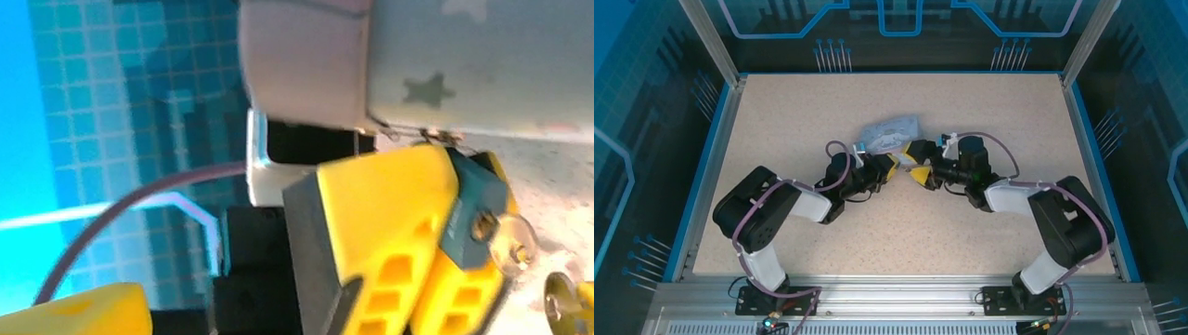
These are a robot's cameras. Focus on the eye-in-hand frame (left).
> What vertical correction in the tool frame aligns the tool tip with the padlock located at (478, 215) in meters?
up by 0.003
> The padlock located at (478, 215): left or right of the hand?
right
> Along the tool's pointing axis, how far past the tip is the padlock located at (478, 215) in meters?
0.025
